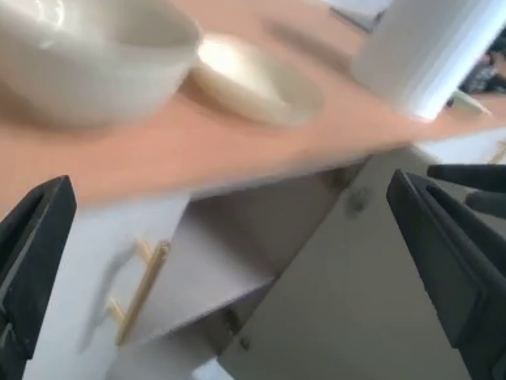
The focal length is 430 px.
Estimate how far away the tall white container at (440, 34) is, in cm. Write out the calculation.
Physical span ≈ 12.8 cm
Edge pixels: (393, 2), (477, 59)
Span in pixels = √((477 - 393)² + (59 - 2)²) = 102 px
Depth = focal length × physical span / span in pixels = 430 × 12.8 / 102 = 54.0 cm
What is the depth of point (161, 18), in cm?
29.7
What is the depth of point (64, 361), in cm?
41.0
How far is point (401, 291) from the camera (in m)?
0.609
